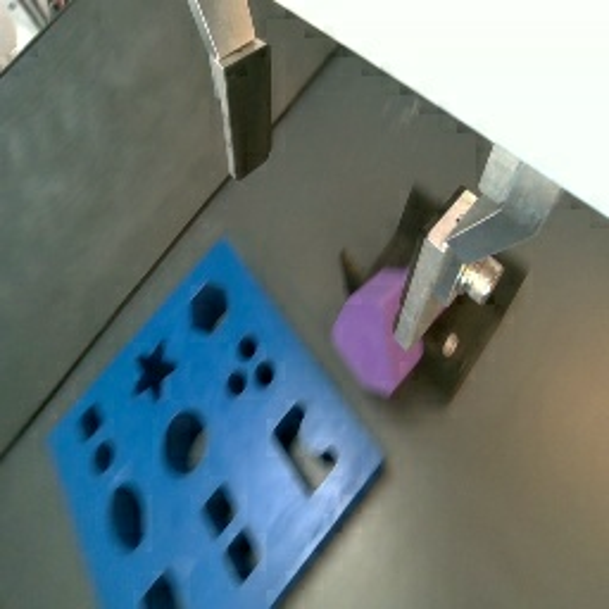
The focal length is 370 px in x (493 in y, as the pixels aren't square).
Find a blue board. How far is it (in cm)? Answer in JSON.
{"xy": [212, 460], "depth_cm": 31.5}
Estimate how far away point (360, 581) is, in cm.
30.4
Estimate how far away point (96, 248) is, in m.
0.432
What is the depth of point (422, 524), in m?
0.306
